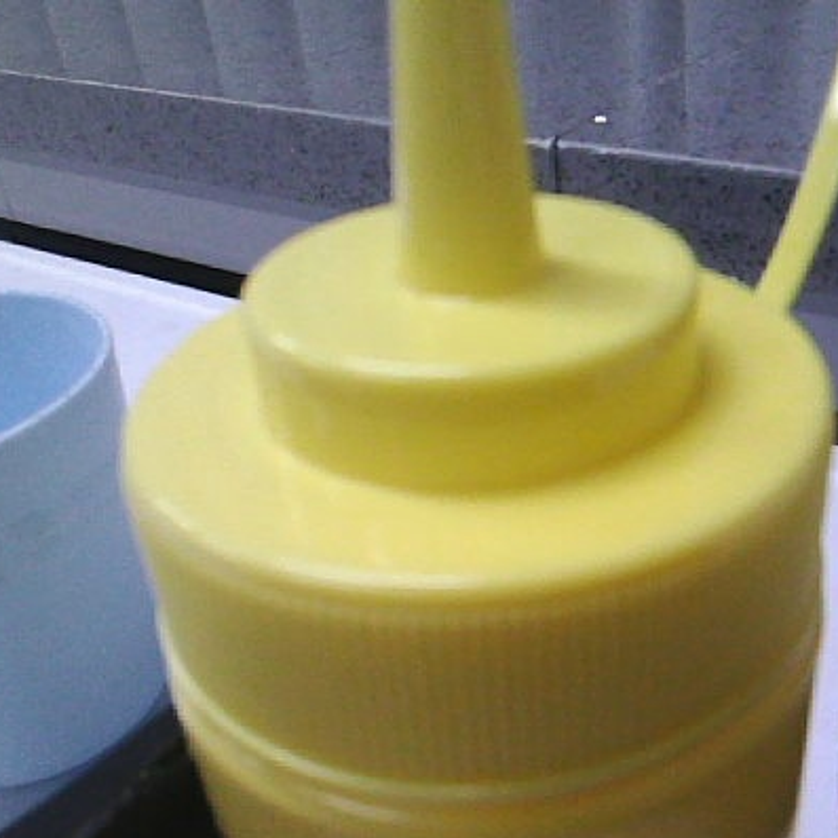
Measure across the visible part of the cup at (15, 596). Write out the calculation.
Real size ≈ 10.0 cm
Edges: (15, 294), (15, 784)
Size in pixels = 784 − 294 = 490 px
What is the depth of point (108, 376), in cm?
19.1
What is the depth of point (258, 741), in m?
0.080
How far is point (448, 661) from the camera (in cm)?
7.0
